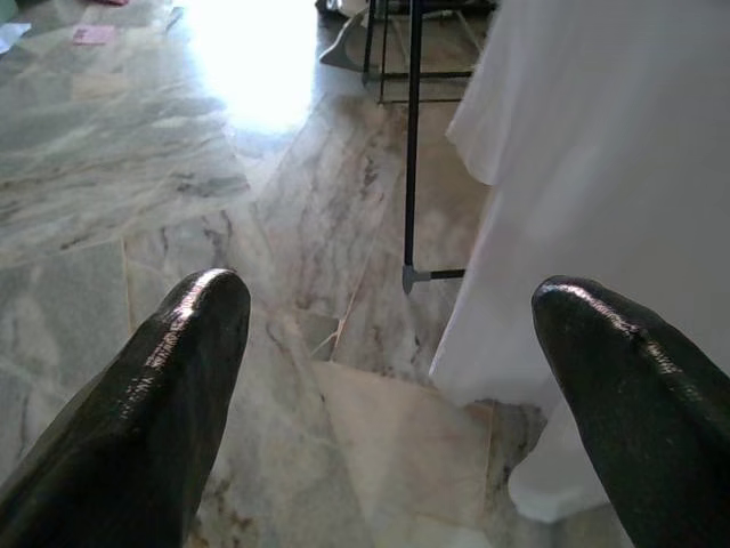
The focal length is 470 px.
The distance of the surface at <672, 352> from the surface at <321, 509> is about 766 mm.
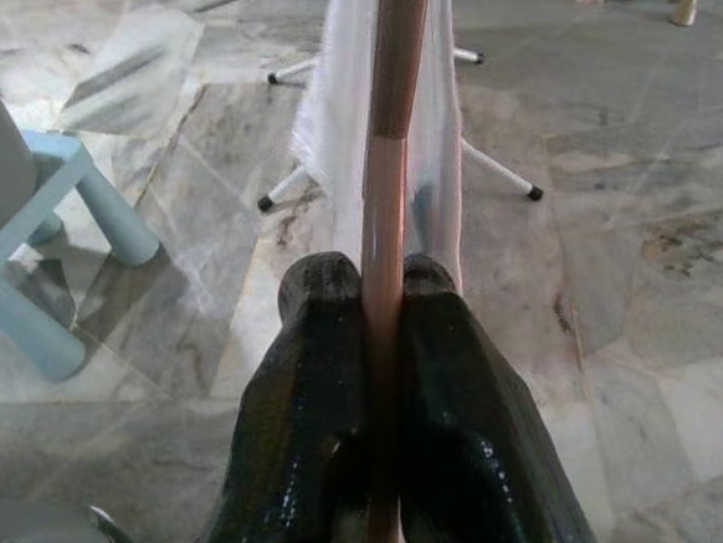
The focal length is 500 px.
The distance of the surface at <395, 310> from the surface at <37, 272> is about 1198 mm.
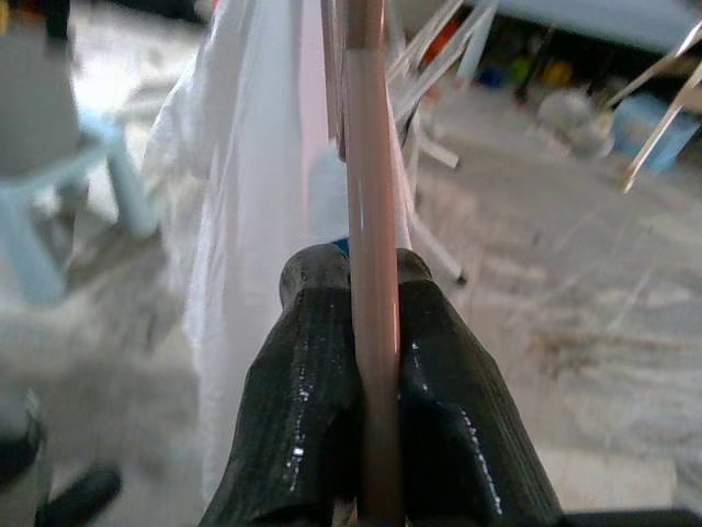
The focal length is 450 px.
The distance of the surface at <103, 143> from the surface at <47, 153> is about 113 mm.
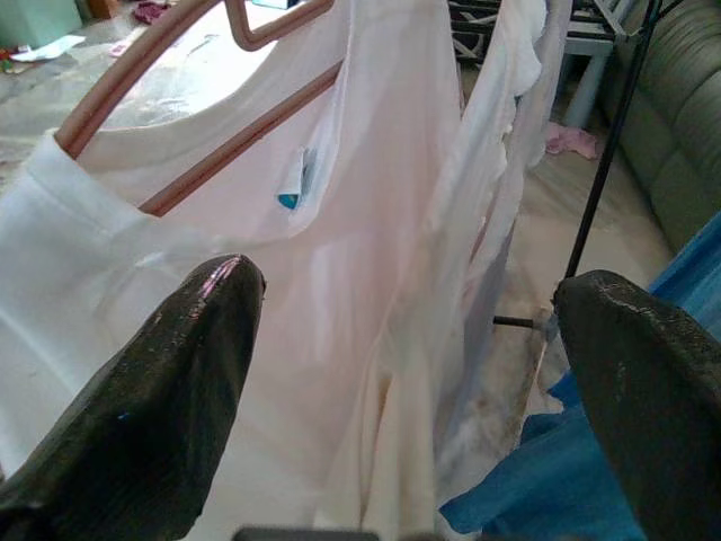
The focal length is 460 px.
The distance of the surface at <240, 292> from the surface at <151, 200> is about 131 mm.
